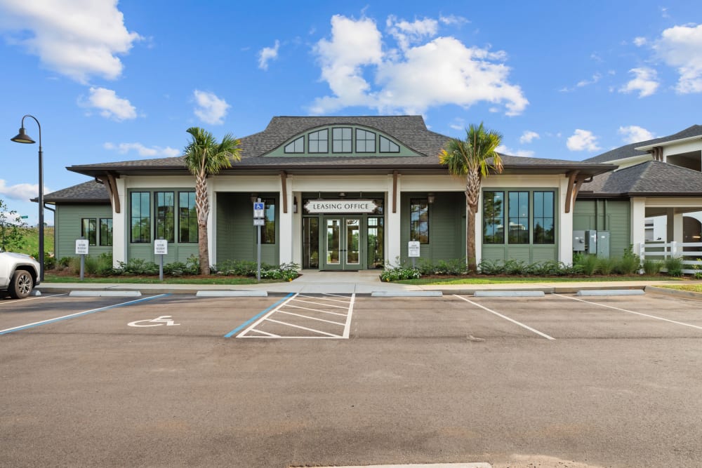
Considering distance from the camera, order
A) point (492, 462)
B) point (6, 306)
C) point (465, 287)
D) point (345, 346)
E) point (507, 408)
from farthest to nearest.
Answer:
point (465, 287) → point (6, 306) → point (345, 346) → point (507, 408) → point (492, 462)

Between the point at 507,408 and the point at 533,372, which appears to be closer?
the point at 507,408

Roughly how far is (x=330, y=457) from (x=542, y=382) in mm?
2927

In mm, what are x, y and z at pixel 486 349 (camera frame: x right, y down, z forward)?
(2113, 1791, 6230)

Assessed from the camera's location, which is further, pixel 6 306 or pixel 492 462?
pixel 6 306

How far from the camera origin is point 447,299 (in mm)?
11922

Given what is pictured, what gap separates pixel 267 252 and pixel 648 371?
16.7 metres

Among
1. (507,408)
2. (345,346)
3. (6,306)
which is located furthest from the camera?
(6,306)

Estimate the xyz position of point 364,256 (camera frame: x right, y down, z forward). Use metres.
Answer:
(0.68, 1.12, 19.92)

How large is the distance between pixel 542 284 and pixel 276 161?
11.9m

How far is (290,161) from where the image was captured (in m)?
18.0

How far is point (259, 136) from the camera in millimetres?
22312

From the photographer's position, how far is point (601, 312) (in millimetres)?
9633

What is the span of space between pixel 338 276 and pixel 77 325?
428 inches

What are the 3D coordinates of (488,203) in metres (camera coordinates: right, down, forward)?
(6.01, -1.35, 17.55)

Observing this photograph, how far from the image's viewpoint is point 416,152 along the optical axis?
19.0 m

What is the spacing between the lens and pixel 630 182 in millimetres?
19453

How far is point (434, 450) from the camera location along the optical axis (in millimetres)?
3135

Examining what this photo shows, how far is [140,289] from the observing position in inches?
523

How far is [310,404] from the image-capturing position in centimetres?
404

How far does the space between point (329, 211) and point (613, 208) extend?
13320mm

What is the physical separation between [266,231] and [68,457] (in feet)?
56.0

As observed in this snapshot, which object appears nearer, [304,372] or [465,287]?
[304,372]
